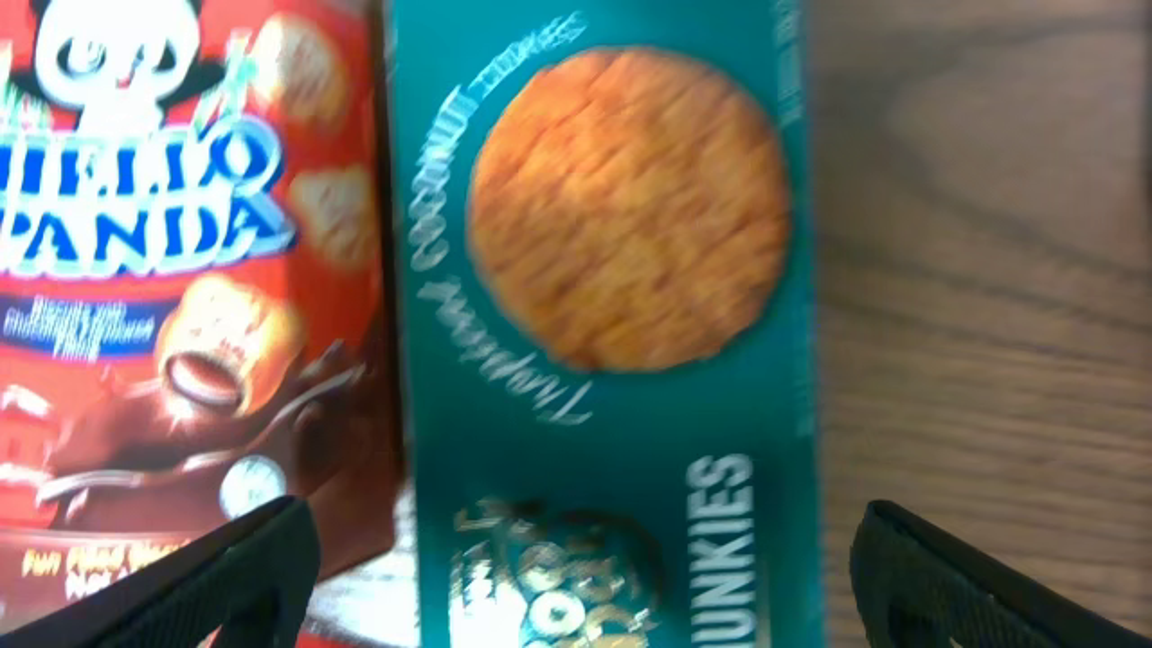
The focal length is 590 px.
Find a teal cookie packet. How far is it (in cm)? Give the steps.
Location: (603, 324)
Endpoints: (401, 329), (812, 318)
Span in pixels = √((812 - 401)² + (329 - 318)²) = 411 px
Real span ≈ 7.7 cm
Distance from the camera = focal length × real span / span in pixels = 590 × 7.7 / 411 = 11.1 cm
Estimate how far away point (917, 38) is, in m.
0.157
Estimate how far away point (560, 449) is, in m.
0.108
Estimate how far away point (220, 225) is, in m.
0.108
